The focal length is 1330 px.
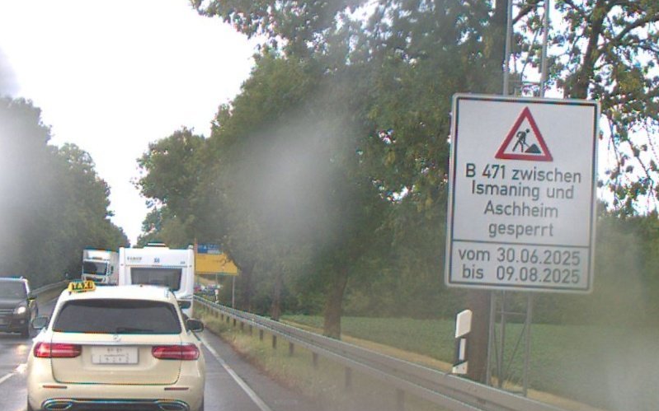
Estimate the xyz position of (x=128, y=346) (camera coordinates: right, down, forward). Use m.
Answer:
(-1.94, 1.29, 12.71)

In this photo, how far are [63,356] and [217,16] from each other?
14770mm

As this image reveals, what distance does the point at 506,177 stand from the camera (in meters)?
18.3

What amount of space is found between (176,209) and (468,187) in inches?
2453

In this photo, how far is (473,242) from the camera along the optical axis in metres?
18.2

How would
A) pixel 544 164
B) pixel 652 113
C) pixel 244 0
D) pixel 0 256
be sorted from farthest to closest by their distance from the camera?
pixel 0 256 → pixel 244 0 → pixel 652 113 → pixel 544 164

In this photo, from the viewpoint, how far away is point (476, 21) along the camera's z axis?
23.8m

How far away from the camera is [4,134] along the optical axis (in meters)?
70.2

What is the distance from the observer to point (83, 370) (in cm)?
1262

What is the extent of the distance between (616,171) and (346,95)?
6.17 m

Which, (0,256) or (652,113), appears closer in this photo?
(652,113)

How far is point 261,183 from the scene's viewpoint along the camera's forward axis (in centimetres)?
4009

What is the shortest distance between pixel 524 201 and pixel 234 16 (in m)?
9.71

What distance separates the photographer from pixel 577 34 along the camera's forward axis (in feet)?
75.8

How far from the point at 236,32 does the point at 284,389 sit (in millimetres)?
11088

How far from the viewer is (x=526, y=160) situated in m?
18.4

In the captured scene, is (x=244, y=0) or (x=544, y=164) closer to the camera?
(x=544, y=164)

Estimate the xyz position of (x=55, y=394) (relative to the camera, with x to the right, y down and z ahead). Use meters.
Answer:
(-2.62, 1.72, 12.52)

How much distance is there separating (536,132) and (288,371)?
5959 mm

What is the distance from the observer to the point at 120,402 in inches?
496

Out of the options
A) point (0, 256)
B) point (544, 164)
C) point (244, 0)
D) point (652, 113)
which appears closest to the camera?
point (544, 164)

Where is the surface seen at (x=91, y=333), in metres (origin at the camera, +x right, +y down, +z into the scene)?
(-2.29, 1.18, 12.68)
